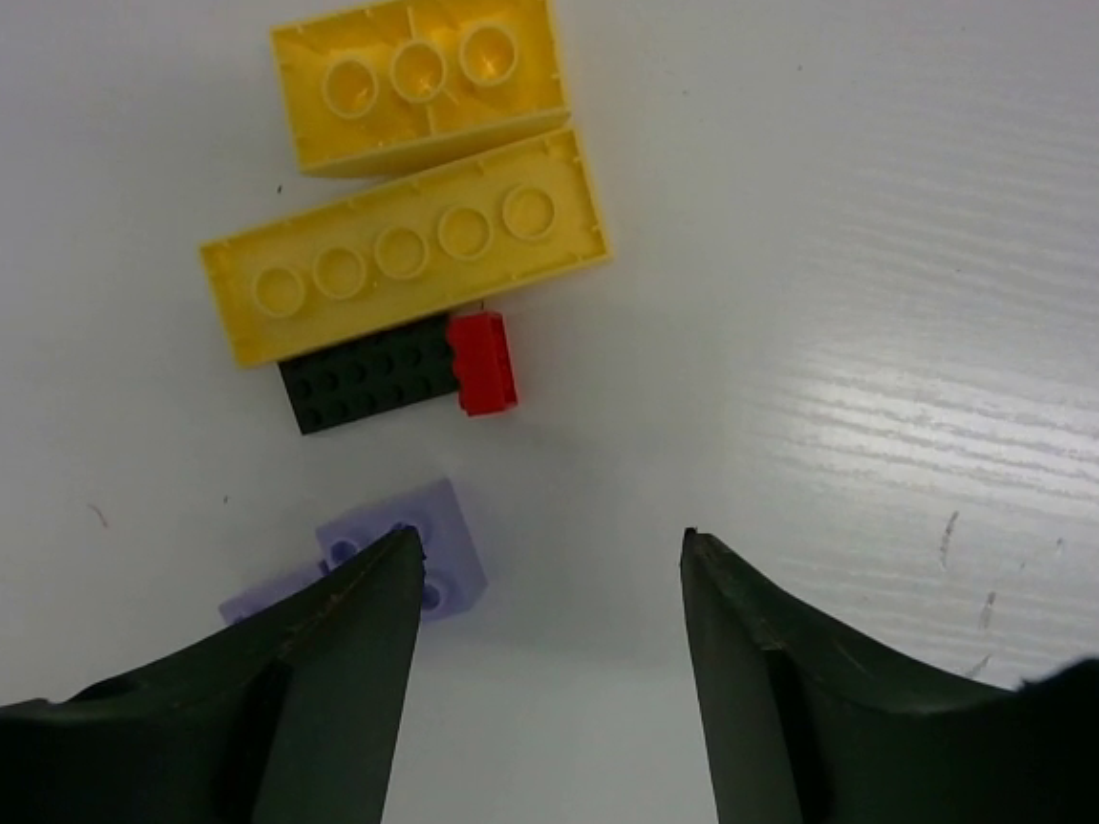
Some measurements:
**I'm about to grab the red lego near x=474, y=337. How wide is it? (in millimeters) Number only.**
14

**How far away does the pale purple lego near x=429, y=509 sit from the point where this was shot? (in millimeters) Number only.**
184

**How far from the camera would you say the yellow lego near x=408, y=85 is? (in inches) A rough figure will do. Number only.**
6

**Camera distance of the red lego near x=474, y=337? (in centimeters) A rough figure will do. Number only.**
18

